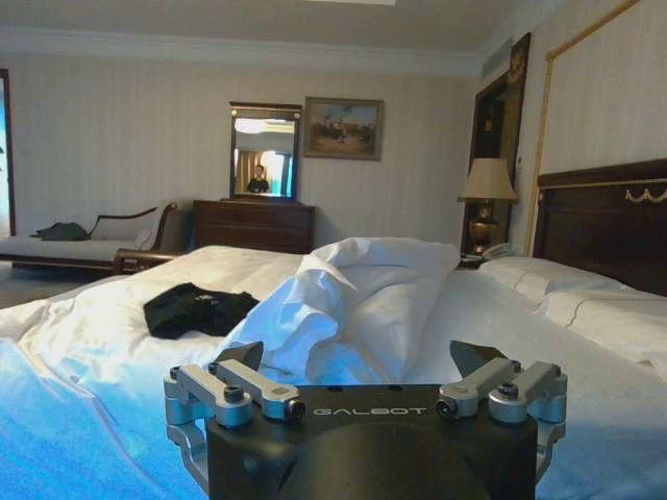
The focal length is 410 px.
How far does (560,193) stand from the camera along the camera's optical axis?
2.360 m

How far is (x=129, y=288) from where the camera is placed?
1375 millimetres

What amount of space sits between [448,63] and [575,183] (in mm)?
2485

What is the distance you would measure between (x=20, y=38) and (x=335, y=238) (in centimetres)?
380.7

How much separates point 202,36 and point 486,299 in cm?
384.1

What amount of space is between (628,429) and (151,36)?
15.781 feet

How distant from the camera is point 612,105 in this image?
2.010m

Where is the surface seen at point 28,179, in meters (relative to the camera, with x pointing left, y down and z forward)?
(3.283, -0.816, 4.358)

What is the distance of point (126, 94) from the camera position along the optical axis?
13.842ft

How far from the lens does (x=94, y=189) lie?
14.286ft

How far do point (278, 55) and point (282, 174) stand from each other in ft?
3.895

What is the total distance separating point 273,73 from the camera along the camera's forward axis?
415.7cm

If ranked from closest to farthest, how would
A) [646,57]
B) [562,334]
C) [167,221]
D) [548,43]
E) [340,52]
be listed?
[562,334] → [646,57] → [548,43] → [167,221] → [340,52]

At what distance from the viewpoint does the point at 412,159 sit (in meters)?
4.251

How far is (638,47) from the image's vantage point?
1.862m

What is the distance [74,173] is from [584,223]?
4.688 meters

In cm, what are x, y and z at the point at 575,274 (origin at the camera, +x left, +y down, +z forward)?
(-110.6, 8.6, 187.8)

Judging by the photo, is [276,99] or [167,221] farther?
[276,99]

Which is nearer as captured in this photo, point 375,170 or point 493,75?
point 493,75

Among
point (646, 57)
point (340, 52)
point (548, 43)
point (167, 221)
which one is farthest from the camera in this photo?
point (340, 52)

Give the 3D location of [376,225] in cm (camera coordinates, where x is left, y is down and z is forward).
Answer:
(-43.7, -32.0, 434.7)

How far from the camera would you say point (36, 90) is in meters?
4.236

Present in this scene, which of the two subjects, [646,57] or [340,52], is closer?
[646,57]
